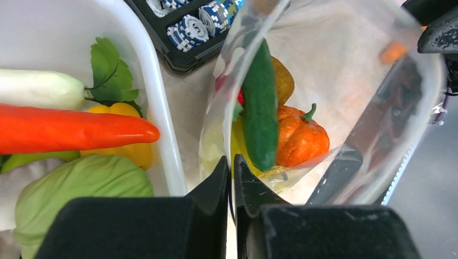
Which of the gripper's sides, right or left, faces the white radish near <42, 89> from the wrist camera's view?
left
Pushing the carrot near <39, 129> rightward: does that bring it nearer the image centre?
yes
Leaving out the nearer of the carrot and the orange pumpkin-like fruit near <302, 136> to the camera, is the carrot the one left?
no
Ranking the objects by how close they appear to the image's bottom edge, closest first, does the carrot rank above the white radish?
yes
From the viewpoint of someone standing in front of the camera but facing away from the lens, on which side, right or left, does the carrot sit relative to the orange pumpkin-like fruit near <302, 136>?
left
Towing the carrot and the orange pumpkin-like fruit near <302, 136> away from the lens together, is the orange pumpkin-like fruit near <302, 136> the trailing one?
no
